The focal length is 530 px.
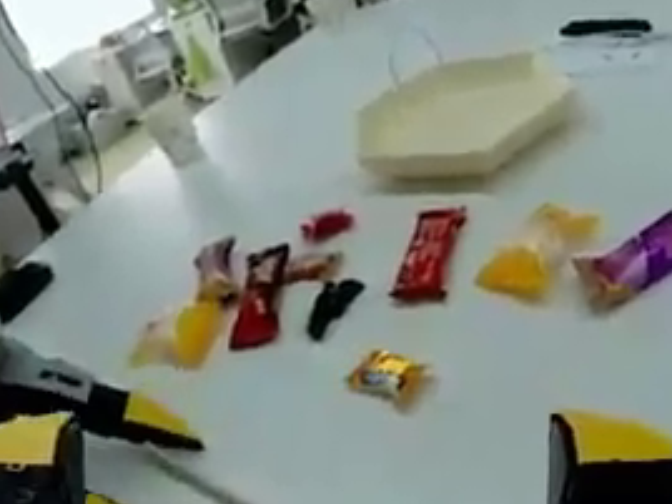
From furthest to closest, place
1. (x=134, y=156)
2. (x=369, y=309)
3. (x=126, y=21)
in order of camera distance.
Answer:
(x=126, y=21)
(x=134, y=156)
(x=369, y=309)

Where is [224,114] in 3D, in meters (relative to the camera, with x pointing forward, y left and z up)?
(0.848, 0.186, 0.227)

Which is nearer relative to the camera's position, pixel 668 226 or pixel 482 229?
pixel 668 226

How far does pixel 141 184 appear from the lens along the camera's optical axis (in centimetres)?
71.1

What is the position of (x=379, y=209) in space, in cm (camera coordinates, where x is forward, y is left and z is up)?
(42.5, -3.5, 3.4)

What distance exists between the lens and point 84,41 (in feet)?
14.76

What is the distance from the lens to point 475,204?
0.38 m

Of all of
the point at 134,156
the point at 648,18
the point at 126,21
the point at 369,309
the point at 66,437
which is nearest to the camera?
the point at 66,437

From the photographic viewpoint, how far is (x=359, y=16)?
111.1 cm

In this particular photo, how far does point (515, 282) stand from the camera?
29.1 centimetres

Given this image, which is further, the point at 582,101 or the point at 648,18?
the point at 648,18

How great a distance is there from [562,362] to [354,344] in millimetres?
122

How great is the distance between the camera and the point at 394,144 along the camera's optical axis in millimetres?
492

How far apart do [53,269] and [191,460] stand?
1.337 ft

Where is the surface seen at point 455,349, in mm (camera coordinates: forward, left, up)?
(282, -64, -54)

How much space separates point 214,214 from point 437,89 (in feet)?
0.88

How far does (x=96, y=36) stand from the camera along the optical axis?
4579 mm

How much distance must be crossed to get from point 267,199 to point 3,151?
51.3 cm

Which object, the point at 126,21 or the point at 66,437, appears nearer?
the point at 66,437

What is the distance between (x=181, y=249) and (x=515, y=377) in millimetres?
347

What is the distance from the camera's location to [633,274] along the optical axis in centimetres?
25.2

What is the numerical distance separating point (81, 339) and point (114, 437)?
18.3 centimetres

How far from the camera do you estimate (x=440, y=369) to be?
27.4cm
